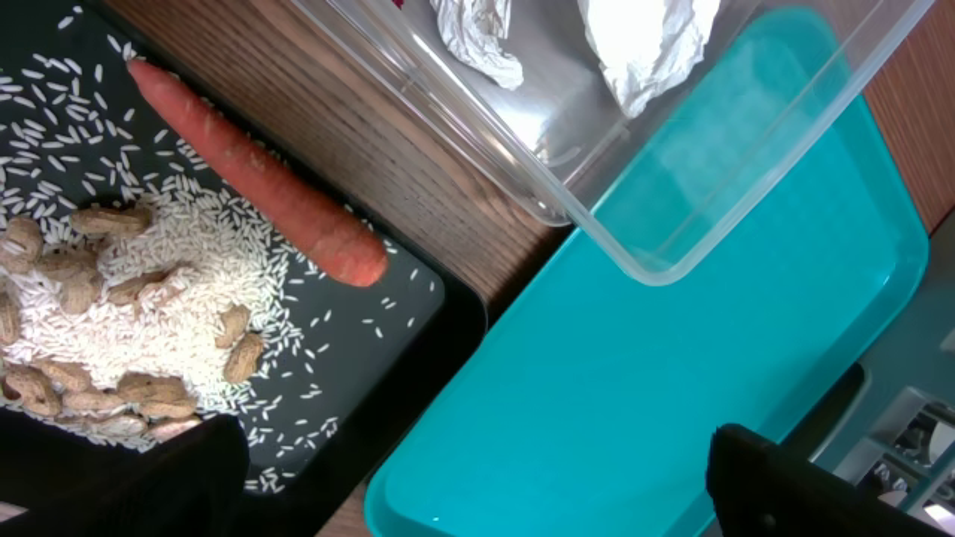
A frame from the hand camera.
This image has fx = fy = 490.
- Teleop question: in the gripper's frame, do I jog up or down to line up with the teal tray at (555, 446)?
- Down
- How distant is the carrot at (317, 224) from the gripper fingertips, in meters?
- ~0.147 metres
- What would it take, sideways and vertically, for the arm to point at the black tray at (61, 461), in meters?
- Left: 0.197 metres, down: 0.109 metres
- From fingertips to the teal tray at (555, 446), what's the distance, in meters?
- ~0.269 metres
